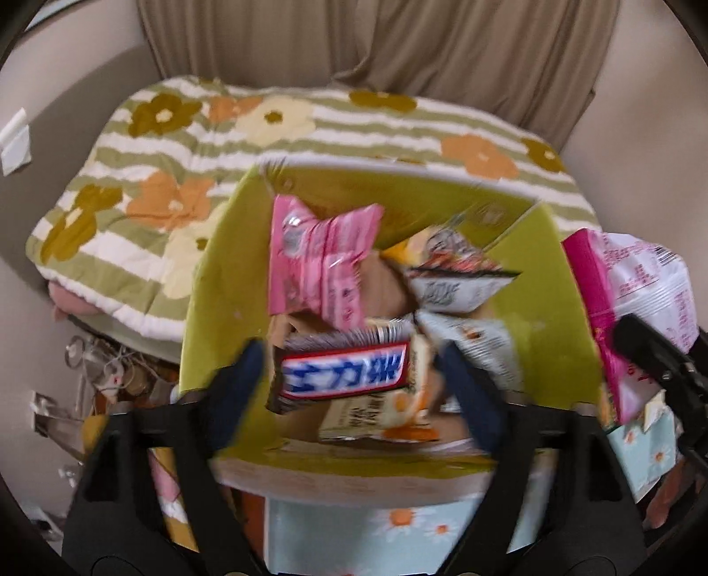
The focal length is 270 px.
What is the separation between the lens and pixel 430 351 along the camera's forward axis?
0.237 m

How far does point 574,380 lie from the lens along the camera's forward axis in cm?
17.0

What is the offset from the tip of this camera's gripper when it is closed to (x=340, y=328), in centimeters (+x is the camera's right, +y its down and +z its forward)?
(-1.2, 1.0, 9.9)

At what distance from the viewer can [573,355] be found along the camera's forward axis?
17.9cm

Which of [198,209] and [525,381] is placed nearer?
[525,381]

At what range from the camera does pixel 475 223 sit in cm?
28.3

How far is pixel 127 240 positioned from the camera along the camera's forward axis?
45.6 centimetres

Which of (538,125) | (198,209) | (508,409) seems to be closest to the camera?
(508,409)

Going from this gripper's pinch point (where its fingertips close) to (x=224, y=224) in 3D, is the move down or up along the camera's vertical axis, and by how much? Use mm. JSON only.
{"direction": "up", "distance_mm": 76}

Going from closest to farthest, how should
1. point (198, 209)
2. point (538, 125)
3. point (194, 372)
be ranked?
1. point (194, 372)
2. point (198, 209)
3. point (538, 125)

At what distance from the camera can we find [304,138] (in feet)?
2.628

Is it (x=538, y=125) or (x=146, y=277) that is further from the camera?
(x=538, y=125)

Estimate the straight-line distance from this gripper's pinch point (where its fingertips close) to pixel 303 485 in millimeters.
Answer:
97

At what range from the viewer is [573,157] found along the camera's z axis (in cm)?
97.7

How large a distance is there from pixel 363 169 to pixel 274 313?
0.171 meters

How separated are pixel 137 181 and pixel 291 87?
837mm

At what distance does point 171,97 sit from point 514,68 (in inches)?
60.09

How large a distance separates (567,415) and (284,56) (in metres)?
1.383

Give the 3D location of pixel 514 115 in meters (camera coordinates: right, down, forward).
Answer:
(0.815, -0.819, 1.038)

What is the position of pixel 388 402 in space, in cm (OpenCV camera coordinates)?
(2.7, 10.4, 20.6)

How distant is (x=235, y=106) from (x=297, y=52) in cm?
37.5

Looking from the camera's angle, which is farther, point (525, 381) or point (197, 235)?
point (197, 235)

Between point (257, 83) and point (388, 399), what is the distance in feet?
4.577

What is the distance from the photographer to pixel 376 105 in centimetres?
92.4

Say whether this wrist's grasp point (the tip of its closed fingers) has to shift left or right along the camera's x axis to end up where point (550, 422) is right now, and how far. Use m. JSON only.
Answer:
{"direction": "right", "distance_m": 0.061}

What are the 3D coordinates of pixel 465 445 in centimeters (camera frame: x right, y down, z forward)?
(10.9, 16.6, 21.5)

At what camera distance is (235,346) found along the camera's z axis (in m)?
0.207
